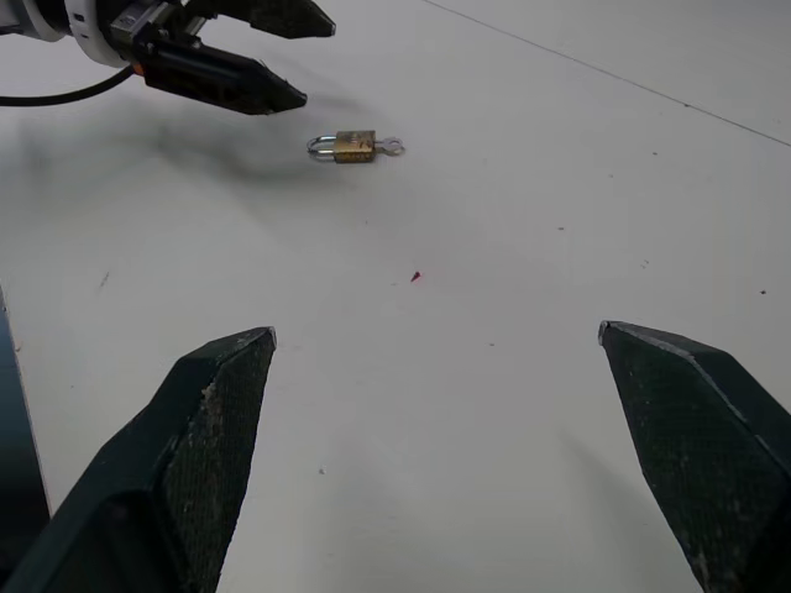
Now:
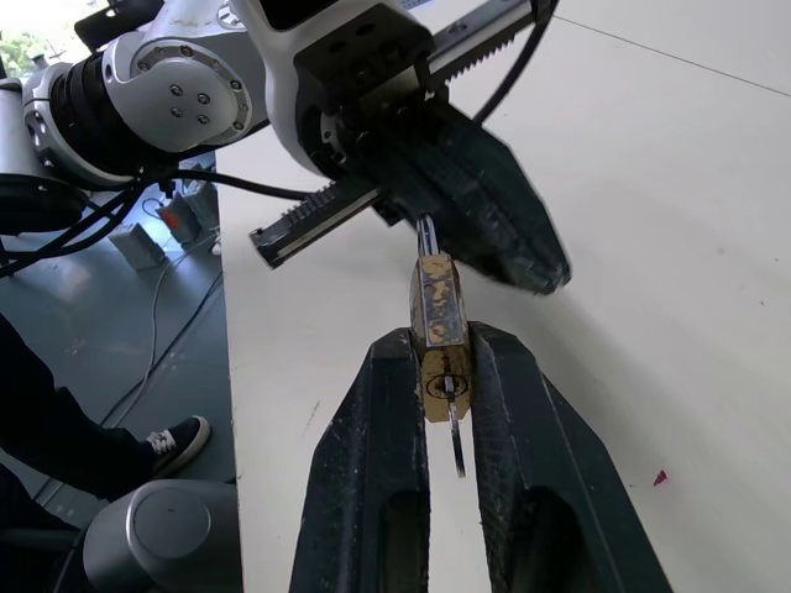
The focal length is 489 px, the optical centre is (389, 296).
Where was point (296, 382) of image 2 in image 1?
[82, 260]
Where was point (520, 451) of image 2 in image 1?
on the gripper
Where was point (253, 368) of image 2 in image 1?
[27, 257]
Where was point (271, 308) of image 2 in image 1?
[44, 202]
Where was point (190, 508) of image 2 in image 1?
out of view
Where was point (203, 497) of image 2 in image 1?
out of view
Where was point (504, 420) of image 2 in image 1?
on the gripper
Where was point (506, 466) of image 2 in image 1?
on the gripper
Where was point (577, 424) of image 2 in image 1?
on the gripper
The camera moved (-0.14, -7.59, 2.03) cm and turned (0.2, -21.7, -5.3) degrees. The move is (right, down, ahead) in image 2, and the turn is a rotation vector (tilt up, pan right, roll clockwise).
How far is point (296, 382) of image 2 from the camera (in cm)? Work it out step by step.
Match in image 1: (82, 260)
Lens distortion: small
Without the rotation = (82, 260) rotated by (-0.2, 21.7, 5.3) degrees = (303, 250)
Disparity in y = 250 − 382 = -132 px
Pixels from centre = 250 − 296 = -46 px
Depth = (focal length × move down − pixels from centre × move ahead) / disparity = (489 × (-7.59) − (-46) × 2.03) / (-132) = (-3711.51 − (-93.38)) / (-132) = -3618.13 / (-132) = 27.4 cm
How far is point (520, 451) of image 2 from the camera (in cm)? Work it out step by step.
Match in image 1: it moves with the camera, so can't triangulate
Depth ≈ 6.4 cm
